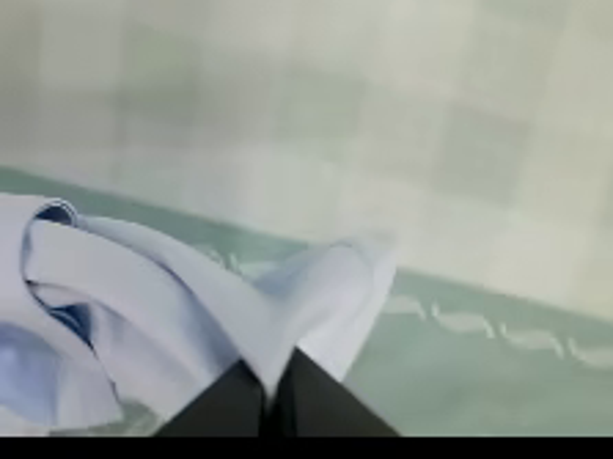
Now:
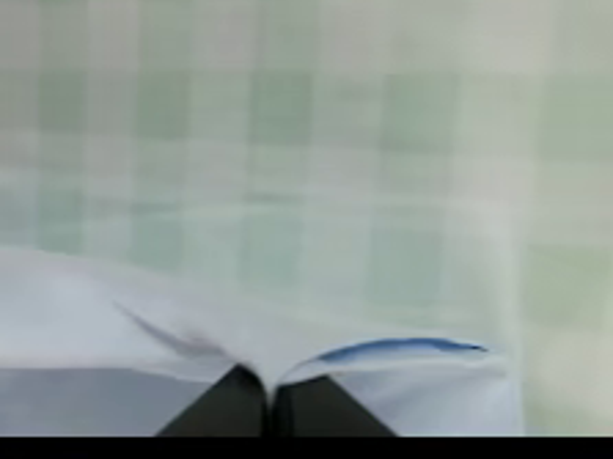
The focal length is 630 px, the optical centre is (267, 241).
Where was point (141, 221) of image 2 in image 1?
out of view
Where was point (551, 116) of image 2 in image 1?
out of view
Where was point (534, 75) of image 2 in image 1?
out of view
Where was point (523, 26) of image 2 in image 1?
out of view
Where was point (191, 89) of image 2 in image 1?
out of view
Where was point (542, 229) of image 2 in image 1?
out of view
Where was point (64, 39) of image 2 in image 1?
out of view
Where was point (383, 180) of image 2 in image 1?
out of view
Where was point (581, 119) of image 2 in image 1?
out of view
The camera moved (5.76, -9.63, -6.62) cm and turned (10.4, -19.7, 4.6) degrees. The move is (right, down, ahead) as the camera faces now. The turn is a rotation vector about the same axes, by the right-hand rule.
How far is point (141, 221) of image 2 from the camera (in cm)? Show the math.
Match in image 1: out of view, so can't triangulate
Estimated depth ≈ 40.1 cm
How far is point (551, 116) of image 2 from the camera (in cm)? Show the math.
Match in image 1: out of view, so can't triangulate
Estimated depth ≈ 30.0 cm
